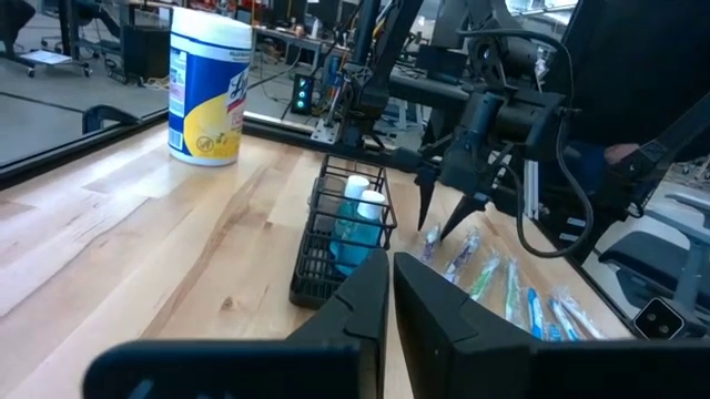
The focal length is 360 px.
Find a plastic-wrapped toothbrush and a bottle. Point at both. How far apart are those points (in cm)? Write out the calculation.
Plastic-wrapped toothbrush: at (479, 288), depth ≈ 49.8 cm
Bottle: at (363, 233), depth ≈ 38.7 cm
Offset across the image ≈ 18.5 cm
Depth offset = 49.8 - 38.7 = 11.1 cm
Straight-line distance = √(offset across the image² + depth offset²) = √(18.5² + 11.1²) = 21.6 cm
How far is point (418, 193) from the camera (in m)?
0.77
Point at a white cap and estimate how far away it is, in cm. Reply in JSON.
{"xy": [368, 210], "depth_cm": 38.5}
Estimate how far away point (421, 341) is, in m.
0.08
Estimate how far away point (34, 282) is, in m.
0.34
